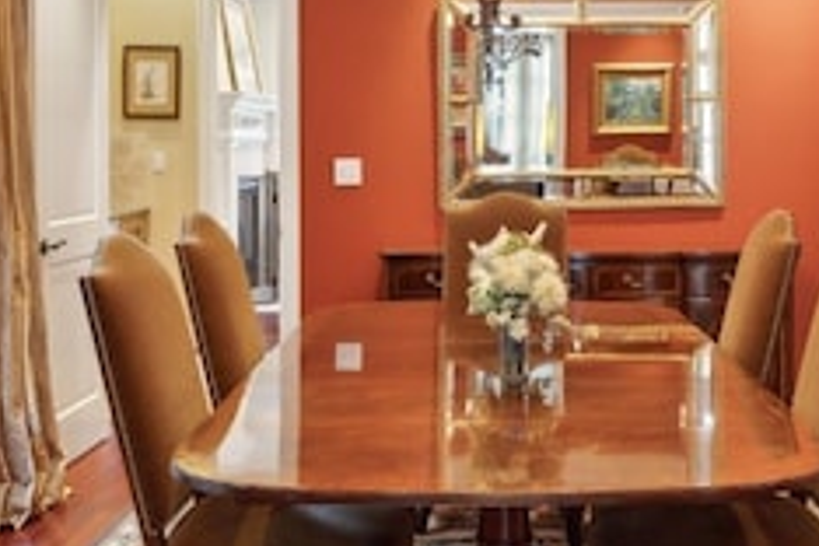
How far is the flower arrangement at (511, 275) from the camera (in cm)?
242.2
